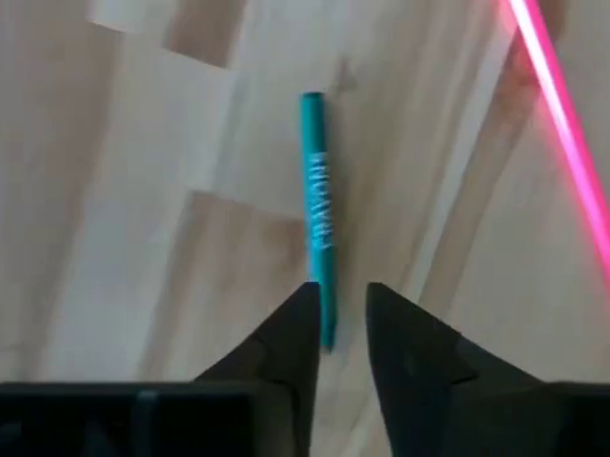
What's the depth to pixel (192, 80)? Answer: It's about 13.4 cm away.
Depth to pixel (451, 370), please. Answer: Around 6.2 cm.
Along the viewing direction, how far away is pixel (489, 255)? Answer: Maybe 14.8 cm.
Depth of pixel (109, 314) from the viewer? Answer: Approximately 14.1 cm.
